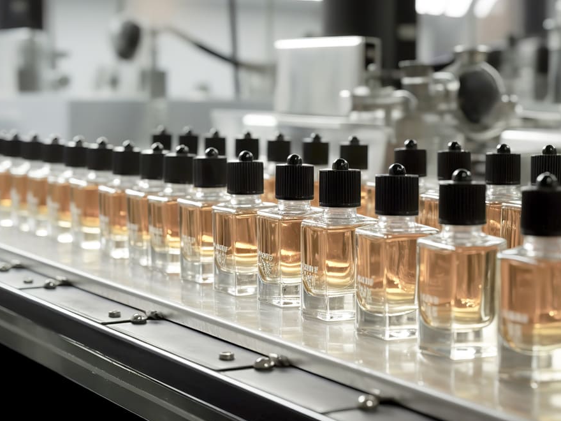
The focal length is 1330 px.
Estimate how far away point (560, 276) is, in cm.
68.4
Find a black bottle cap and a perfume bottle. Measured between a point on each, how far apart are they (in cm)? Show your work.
Black bottle cap: pixel (547, 208), depth ~ 69.4 cm
Perfume bottle: pixel (458, 275), depth ~ 72.9 cm
Gap in the image plane ~ 5.5 cm
Depth gap = 72.9 - 69.4 = 3.5 cm
Straight-line distance = sqrt(gap in the image plane**2 + depth gap**2) = sqrt(5.5**2 + 3.5**2) = 6.5 cm
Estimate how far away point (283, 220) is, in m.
0.859
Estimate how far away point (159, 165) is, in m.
1.049
